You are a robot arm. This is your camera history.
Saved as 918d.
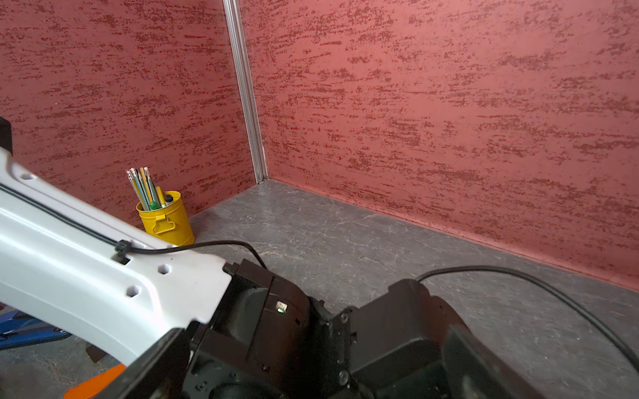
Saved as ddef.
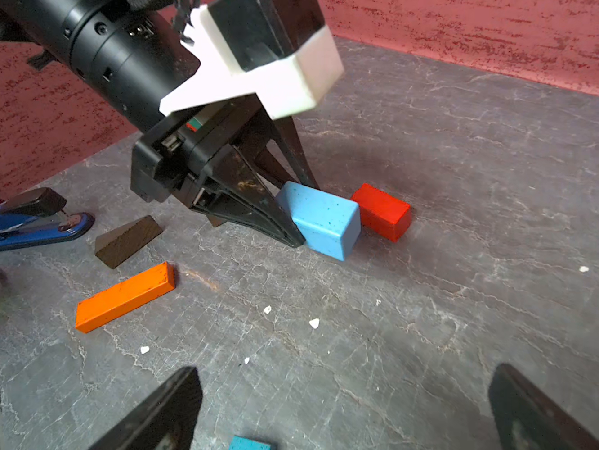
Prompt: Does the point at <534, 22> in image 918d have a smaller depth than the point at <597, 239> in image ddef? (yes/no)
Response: no

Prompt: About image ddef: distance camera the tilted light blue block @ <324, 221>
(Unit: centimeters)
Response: around 19.3 cm

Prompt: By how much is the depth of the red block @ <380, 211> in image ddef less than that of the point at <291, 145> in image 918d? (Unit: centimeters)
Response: 55.9 cm

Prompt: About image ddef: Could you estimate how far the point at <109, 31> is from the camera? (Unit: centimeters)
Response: around 16.7 cm

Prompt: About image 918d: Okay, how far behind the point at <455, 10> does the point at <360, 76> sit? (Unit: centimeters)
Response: around 15.6 cm

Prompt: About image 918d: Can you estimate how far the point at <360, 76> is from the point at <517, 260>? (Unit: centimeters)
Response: around 47.2 cm

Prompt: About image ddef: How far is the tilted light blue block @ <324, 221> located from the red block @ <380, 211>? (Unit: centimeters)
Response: around 12.2 cm

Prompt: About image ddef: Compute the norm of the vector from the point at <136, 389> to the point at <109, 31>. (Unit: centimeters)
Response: around 25.3 cm

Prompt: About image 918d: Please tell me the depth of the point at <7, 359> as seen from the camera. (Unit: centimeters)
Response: around 40.7 cm

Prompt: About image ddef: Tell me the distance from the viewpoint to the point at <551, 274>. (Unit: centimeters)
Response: around 24.0 cm

